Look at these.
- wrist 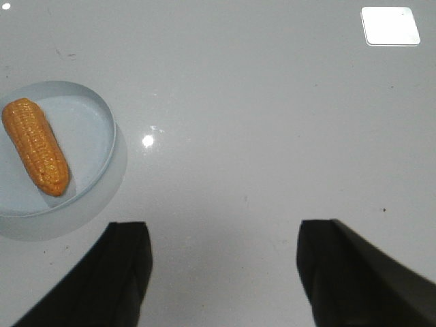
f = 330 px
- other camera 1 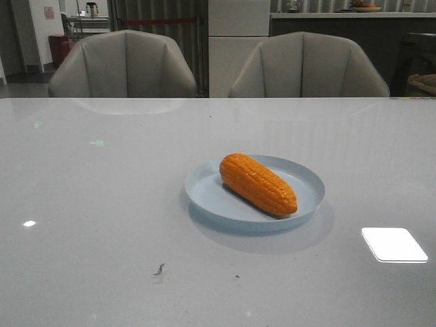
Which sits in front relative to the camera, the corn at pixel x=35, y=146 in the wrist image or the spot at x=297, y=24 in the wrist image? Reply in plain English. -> Between the corn at pixel x=35, y=146 in the wrist image and the spot at x=297, y=24 in the wrist image, the lens is nearest to the corn at pixel x=35, y=146 in the wrist image.
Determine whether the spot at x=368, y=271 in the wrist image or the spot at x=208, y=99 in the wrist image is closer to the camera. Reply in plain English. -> Checking the spot at x=368, y=271 in the wrist image against the spot at x=208, y=99 in the wrist image, the one with less depth is the spot at x=368, y=271 in the wrist image.
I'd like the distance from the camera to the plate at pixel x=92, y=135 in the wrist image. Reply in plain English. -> The plate at pixel x=92, y=135 in the wrist image sits 42.4 centimetres from the camera.
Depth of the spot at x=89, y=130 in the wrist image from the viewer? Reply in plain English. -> The depth at the spot at x=89, y=130 in the wrist image is 42.7 centimetres.
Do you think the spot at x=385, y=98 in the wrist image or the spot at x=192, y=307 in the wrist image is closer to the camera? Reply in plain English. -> Weighing the spot at x=385, y=98 in the wrist image against the spot at x=192, y=307 in the wrist image for camera distance, the nearer is the spot at x=192, y=307 in the wrist image.
